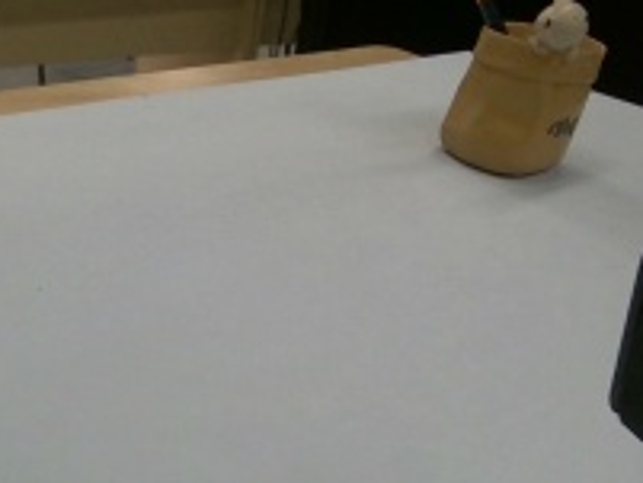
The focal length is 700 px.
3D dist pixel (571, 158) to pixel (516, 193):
94 mm
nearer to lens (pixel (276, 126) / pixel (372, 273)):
pixel (372, 273)
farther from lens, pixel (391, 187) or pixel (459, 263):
pixel (391, 187)
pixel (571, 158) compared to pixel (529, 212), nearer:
pixel (529, 212)
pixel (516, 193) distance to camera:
433 mm
